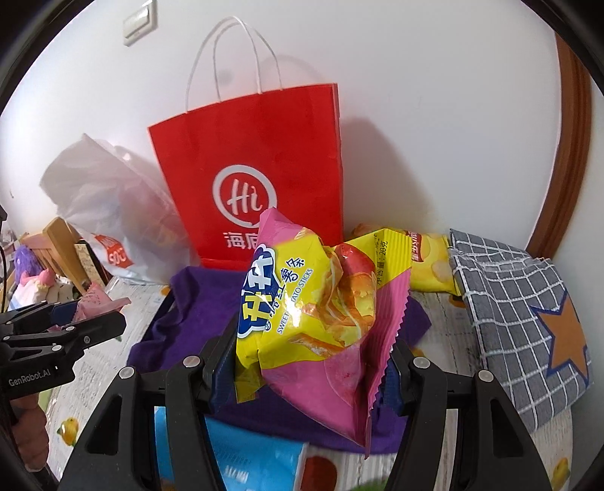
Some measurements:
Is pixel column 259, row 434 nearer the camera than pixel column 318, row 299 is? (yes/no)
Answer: no
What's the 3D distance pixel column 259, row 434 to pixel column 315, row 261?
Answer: approximately 17.4 centimeters
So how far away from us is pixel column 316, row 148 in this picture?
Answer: approximately 20.5 centimeters
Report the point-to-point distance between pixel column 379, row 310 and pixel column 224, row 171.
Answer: approximately 22.9 centimeters
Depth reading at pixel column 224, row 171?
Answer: approximately 24.1 centimeters
